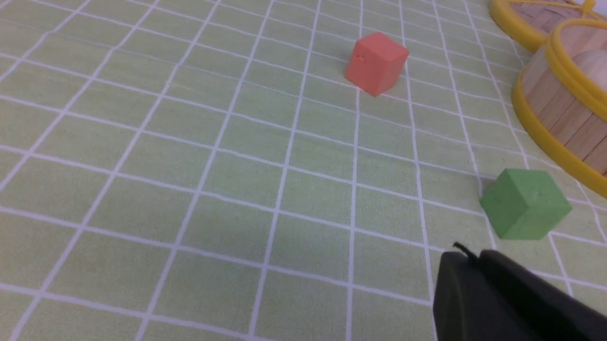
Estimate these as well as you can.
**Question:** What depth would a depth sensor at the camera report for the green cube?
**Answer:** Depth: 26.8 cm.

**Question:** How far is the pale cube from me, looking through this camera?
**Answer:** I don't see any pale cube in this image.

